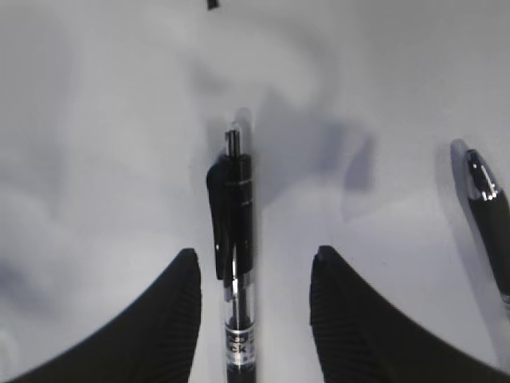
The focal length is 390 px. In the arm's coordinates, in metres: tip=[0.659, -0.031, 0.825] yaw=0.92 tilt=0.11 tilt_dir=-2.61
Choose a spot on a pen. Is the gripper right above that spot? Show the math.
Pen: pixel (237, 240)
Where the gripper would land: (257, 223)
Error right in the image ≈ -0.007 m
Error up in the image ≈ -0.004 m
Image right, in the arm's axes = (cos(yaw), sin(yaw)) = (cos(0.92), sin(0.92)) = (0.606, 0.796)
Image up, in the arm's axes = (-sin(yaw), cos(yaw)) = (-0.796, 0.606)
Move = error right * image right + error up * image up = -0.007 * (0.606, 0.796) + (-0.004) * (-0.796, 0.606) = (-0.001, -0.008) m
New position = tip + move = (0.659, -0.031) + (-0.001, -0.008) = (0.658, -0.039) m
Distance to move = sqrt((-0.001)^2 + (-0.008)^2) = 0.008 m
Lined up (within 0.02 m)? 0.008 < 0.02, so yes
